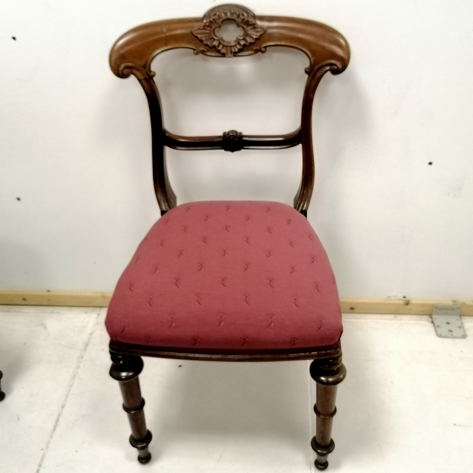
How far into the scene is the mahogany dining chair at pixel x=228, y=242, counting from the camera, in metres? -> 1.43 meters.
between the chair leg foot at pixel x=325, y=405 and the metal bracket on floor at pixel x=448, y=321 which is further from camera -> The metal bracket on floor.
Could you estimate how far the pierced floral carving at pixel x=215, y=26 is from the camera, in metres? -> 1.40 meters.
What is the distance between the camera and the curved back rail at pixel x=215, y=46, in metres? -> 1.41 meters.
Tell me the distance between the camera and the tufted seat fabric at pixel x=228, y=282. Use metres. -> 1.35 meters.
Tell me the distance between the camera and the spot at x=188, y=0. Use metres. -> 1.46 meters.
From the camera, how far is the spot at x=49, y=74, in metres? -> 1.57 meters.
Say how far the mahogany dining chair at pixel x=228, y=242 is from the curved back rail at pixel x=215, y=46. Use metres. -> 0.40 meters.
